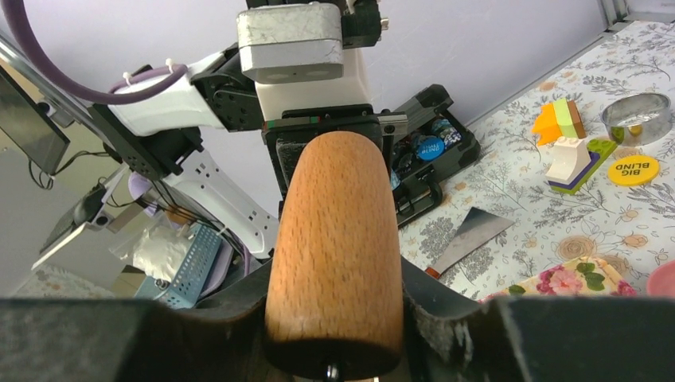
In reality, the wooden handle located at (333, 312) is 3.0 cm wide.
